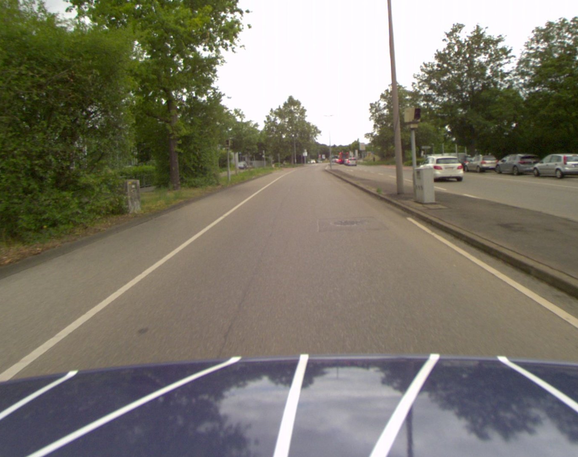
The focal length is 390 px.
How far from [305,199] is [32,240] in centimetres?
1056

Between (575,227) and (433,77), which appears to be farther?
(433,77)

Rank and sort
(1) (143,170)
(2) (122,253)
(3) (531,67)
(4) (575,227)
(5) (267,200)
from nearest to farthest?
(2) (122,253), (4) (575,227), (5) (267,200), (1) (143,170), (3) (531,67)

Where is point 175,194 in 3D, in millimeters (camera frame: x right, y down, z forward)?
(-5136, -1635, 17792)

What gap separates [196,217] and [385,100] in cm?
7253

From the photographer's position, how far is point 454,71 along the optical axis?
37374 millimetres

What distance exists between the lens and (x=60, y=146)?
8190 millimetres

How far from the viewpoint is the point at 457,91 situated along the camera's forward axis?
4095 centimetres

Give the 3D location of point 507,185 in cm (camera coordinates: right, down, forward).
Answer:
(1151, -228, 1972)

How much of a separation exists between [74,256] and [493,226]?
8.55 metres

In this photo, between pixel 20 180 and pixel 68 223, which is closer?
pixel 20 180

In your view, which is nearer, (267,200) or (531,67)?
(267,200)

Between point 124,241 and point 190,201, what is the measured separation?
6.58 metres

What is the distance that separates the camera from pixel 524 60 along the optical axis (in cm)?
3627

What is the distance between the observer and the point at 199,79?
64.5ft

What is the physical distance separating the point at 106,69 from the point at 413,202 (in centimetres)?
1007

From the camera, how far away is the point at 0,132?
6.13 metres

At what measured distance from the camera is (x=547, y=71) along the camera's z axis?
107 feet

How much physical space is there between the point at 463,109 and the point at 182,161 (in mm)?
32797

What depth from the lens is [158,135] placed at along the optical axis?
768 inches

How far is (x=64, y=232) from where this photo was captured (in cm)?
883

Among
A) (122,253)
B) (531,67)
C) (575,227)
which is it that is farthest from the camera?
(531,67)

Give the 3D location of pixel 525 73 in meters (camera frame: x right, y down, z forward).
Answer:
(23.65, -15.34, 35.51)
